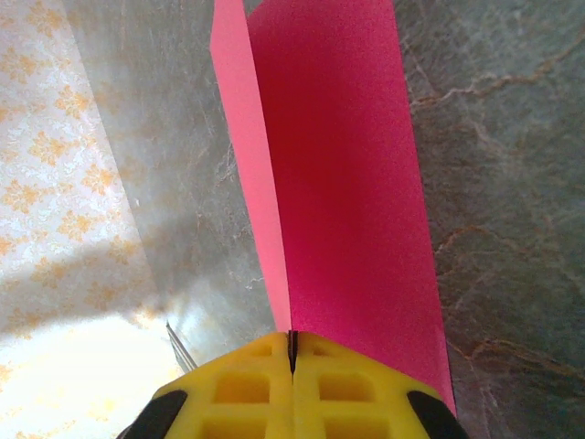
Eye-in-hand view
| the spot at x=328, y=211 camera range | 105 mm |
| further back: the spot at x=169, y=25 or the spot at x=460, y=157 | the spot at x=169, y=25 |
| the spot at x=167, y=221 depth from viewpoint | 361 mm |
